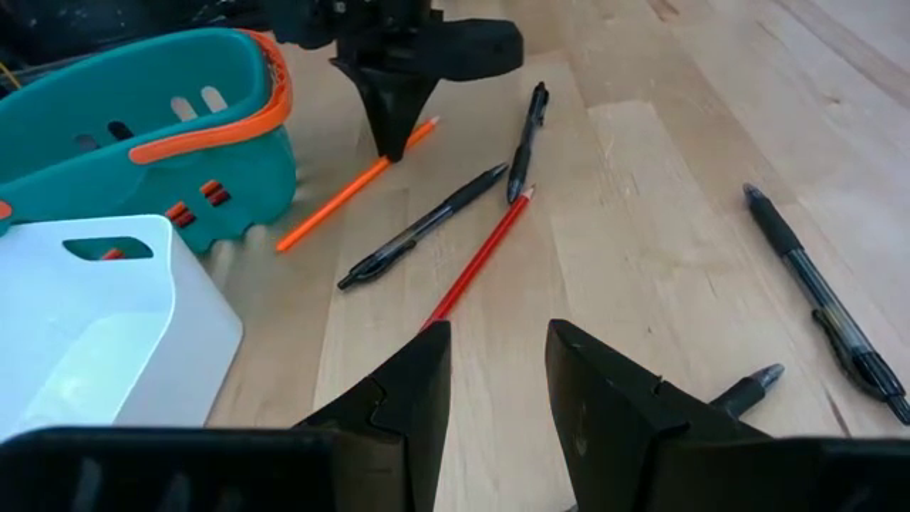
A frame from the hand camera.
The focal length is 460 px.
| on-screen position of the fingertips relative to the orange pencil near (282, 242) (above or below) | Below |
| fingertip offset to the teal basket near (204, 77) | Left 22.6 centimetres / up 6.9 centimetres / forward 31.5 centimetres |
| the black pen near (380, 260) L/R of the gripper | Left |
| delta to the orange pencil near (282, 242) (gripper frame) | Left 13.6 centimetres / down 4.3 centimetres / forward 21.3 centimetres |
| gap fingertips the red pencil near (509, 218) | 19.4 centimetres |
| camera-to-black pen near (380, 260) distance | 29.0 centimetres |
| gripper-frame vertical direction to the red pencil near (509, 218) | Down |
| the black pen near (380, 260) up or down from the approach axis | Down |
